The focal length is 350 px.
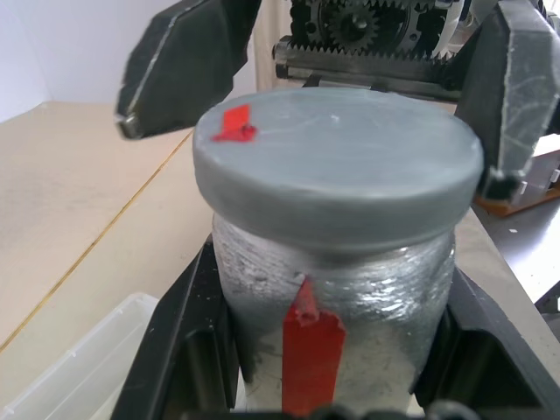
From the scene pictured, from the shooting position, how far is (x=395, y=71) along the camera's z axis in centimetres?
11.2

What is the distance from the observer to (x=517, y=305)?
258 millimetres

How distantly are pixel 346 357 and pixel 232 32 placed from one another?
9.5 cm

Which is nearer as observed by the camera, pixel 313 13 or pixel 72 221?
pixel 313 13

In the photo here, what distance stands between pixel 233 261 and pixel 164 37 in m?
0.05

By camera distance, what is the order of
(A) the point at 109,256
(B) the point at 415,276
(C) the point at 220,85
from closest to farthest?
(B) the point at 415,276, (C) the point at 220,85, (A) the point at 109,256

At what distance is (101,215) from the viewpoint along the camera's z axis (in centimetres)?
38.5

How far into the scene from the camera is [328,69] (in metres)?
0.12

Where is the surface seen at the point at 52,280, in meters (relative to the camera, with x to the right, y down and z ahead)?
(-0.207, 0.063, 0.305)

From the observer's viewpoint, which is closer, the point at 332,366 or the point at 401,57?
the point at 332,366

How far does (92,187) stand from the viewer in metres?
0.44

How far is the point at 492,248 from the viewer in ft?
1.03

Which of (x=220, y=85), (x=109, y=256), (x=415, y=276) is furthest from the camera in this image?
(x=109, y=256)

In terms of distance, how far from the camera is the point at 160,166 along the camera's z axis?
0.48m

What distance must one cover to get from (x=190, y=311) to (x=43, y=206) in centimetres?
43.6

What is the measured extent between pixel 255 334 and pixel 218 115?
40 mm

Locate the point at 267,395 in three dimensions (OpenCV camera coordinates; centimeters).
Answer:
(-0.3, 3.7, 6.8)

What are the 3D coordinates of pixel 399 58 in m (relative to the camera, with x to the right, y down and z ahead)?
(0.038, -0.050, 0.110)

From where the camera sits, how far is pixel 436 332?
6.3cm

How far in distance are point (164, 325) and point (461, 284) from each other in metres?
0.06

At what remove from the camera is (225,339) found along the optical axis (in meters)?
0.06

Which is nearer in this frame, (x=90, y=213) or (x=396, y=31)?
(x=396, y=31)

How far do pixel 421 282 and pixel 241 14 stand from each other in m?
0.10
